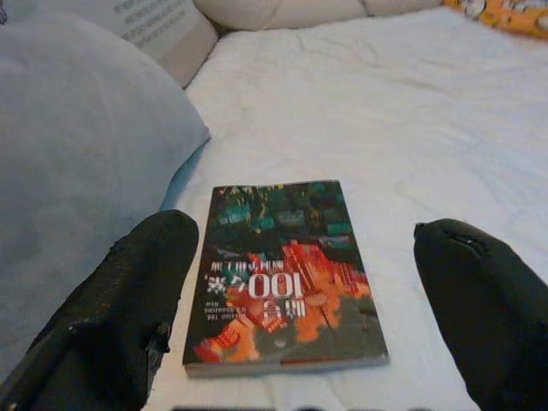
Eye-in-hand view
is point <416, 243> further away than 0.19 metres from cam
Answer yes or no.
no
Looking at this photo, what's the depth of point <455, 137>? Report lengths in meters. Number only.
0.484
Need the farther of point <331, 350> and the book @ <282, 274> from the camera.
book @ <282, 274>
